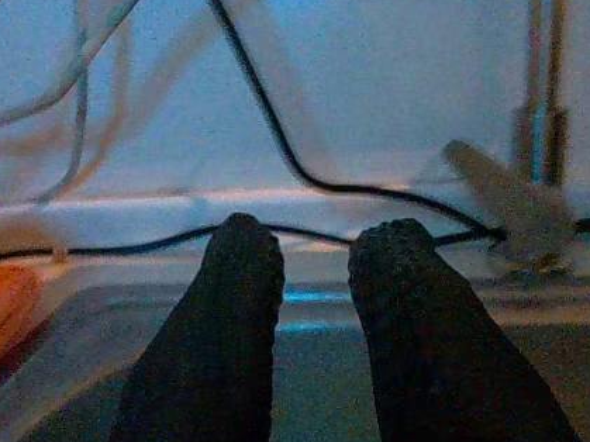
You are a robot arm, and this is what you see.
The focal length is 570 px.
How far does pixel (x=196, y=403) sit from the tap stem at (x=545, y=37), in centimeters? Round it.
27

Is the tap stem at (x=545, y=37) or is pixel (x=158, y=392) the farther one from the camera?
tap stem at (x=545, y=37)

whether pixel (x=507, y=294) is farther from the viewer than pixel (x=179, y=308)
Yes

Which object lies further away from the lens, pixel (x=49, y=201) or pixel (x=583, y=75)?
pixel (x=49, y=201)

How far from the camera would you say pixel (x=114, y=344) is, in centimeters? Round it.
28

Pixel (x=196, y=403) — depth, in centimeters? Round it.
6

